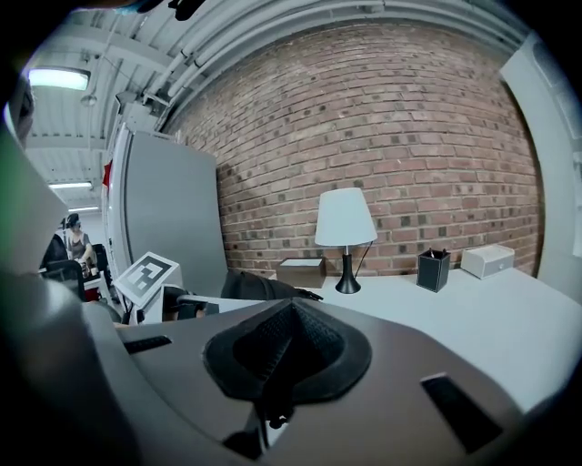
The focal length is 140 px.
Q1. farther from camera: pixel (296, 139) or pixel (225, 200)?
A1. pixel (225, 200)

Q2. Can you tell me whether pixel (183, 131) or pixel (194, 159) is closer to the camera?
A2. pixel (194, 159)

Q3. which of pixel (176, 284) and pixel (272, 243) does the camera see from farther away
A3. pixel (272, 243)

Q4. Is the camera more than 60 cm away from pixel (257, 265)?
A4. yes

Q5. Length of the straight line joining pixel (272, 243) and pixel (225, 200)?
A5. approx. 44.2 cm

Q6. how far is pixel (183, 131) from pixel (194, 159) in real life
A6. approx. 99.9 cm

